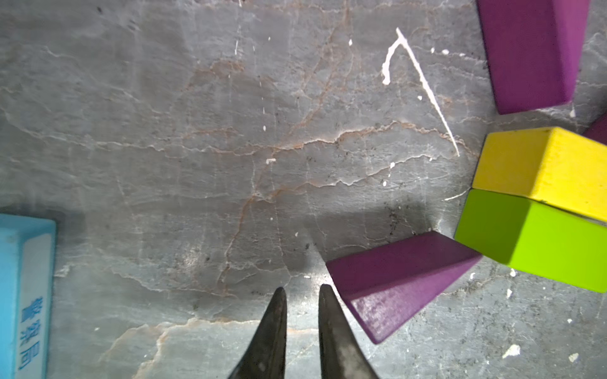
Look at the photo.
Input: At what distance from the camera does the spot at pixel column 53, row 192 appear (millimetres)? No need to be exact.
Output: approx. 90 millimetres
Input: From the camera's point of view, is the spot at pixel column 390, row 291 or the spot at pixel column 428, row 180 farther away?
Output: the spot at pixel column 428, row 180
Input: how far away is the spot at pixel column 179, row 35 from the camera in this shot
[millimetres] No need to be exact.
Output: approx. 90 millimetres
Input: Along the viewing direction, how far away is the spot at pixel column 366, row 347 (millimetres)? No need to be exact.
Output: approx. 119 millimetres
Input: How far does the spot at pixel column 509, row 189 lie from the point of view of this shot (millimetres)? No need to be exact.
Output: approx. 98 millimetres
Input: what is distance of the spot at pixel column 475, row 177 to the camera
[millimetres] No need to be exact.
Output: approx. 115 millimetres
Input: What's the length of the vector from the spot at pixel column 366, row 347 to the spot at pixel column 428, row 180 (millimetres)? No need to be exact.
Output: approx. 93 millimetres
